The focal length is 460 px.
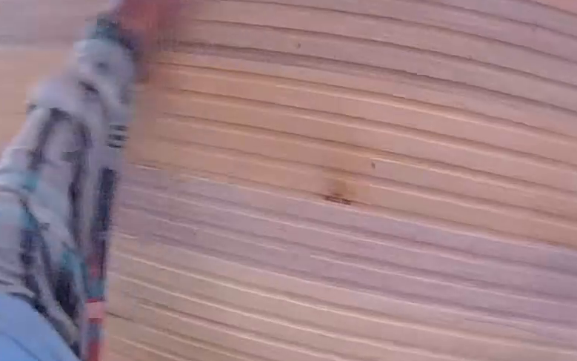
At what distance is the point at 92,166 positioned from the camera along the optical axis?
323 mm

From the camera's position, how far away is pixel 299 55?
0.382 meters

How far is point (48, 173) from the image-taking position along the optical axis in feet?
0.934

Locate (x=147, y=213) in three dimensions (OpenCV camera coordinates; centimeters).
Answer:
(-13.6, 3.0, 42.3)

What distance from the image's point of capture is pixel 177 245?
0.416 meters

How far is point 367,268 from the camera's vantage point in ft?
1.233

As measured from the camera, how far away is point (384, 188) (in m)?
0.373

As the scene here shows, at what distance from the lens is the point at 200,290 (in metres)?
0.409

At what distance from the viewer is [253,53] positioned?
391 mm

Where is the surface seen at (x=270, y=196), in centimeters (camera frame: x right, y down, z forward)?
(-1.5, 1.4, 39.4)

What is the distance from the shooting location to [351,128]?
377 millimetres
